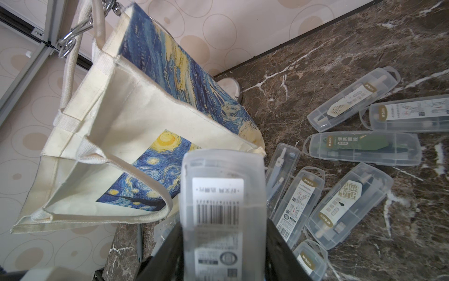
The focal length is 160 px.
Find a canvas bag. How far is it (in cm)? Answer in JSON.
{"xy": [148, 108], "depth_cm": 18.0}
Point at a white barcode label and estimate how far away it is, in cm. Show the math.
Pixel: (219, 193)
Edges: (195, 229), (242, 229)
Span in pixels = 242 − 195 = 47 px
True span ≈ 2.2 cm
Distance from the camera = focal length × true span / span in pixels = 160 × 2.2 / 47 = 7.5 cm
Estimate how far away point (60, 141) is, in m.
0.323
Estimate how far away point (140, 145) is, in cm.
23.1
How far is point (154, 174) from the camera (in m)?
0.292
